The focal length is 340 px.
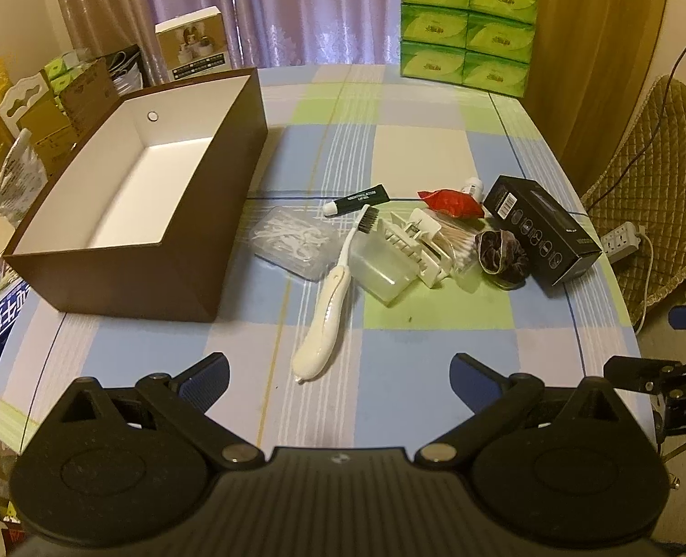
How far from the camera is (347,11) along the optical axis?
3.730 ft

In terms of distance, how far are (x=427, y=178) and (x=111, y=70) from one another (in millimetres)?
1506

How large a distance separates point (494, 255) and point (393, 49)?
4.559 ft

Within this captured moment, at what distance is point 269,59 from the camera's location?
1332mm

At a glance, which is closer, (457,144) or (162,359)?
(162,359)

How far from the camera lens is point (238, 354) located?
291mm

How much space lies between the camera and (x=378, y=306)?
1.042ft

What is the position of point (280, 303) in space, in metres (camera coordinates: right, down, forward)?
(-0.060, 0.024, 0.322)

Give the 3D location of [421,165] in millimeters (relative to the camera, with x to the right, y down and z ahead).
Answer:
(107, -154, 435)

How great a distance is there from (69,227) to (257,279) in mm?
285

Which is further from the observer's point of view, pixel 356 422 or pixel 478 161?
pixel 478 161

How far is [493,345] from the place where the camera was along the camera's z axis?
0.939ft

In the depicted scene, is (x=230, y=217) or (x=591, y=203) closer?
(x=230, y=217)

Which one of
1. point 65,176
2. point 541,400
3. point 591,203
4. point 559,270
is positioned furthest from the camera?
point 591,203

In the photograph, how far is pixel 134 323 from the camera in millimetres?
309

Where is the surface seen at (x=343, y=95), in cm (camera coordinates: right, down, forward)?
(0.2, -33.8, 55.9)

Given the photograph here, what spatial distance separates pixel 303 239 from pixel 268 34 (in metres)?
1.427

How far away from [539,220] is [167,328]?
389 millimetres

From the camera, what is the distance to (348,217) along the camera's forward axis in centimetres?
38.8

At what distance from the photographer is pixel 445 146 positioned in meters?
0.459

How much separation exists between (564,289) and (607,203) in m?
0.680

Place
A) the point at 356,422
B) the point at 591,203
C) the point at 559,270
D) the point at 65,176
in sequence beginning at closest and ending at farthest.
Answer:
the point at 356,422 < the point at 559,270 < the point at 65,176 < the point at 591,203

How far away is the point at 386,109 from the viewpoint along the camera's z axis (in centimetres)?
52.6
